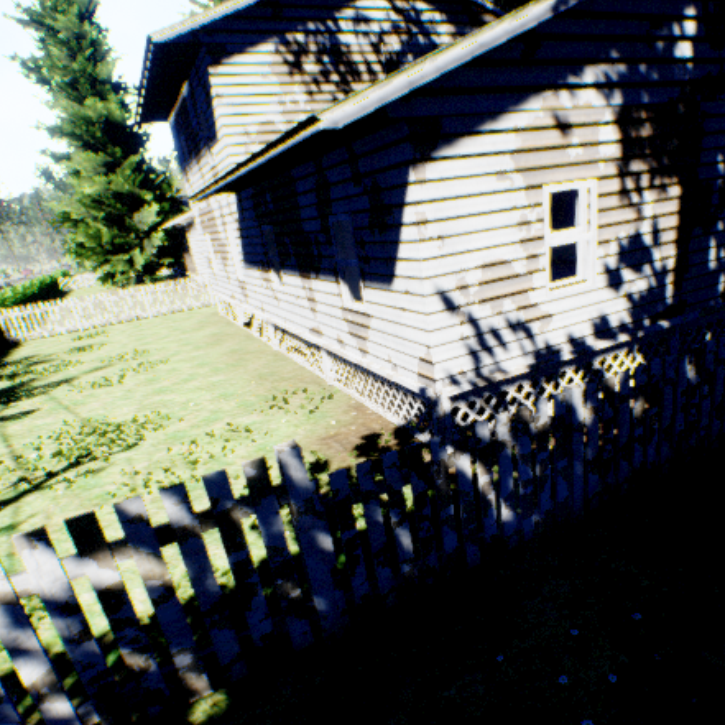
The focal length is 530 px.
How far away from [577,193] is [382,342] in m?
11.4

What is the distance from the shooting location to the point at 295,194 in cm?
1100

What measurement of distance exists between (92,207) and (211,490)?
138 ft

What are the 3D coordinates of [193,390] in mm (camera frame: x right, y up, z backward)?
(-4217, -772, -13821)

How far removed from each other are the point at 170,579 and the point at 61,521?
5018 millimetres

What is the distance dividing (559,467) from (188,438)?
7495 millimetres

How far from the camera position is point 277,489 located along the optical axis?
4.19 metres

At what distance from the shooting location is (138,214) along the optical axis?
4069 centimetres

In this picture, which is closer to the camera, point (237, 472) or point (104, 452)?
point (237, 472)

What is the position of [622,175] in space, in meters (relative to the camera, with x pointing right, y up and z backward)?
(3.99, 2.85, -8.01)

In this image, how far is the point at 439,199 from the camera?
6.90 m

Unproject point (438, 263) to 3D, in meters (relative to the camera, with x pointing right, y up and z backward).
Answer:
(1.02, 1.28, -7.05)

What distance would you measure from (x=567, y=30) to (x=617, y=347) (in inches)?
186

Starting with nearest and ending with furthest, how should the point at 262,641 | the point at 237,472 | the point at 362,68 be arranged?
the point at 262,641 → the point at 237,472 → the point at 362,68

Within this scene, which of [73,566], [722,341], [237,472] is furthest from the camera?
[237,472]

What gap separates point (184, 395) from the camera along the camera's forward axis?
13.5 meters

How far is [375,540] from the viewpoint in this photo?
4.60 m

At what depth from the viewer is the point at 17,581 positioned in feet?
11.8

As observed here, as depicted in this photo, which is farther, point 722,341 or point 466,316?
point 466,316

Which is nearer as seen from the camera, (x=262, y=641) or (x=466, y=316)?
(x=262, y=641)

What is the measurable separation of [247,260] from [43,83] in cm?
4270

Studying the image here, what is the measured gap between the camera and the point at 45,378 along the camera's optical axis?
708 inches

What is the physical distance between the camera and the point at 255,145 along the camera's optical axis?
15.6 meters
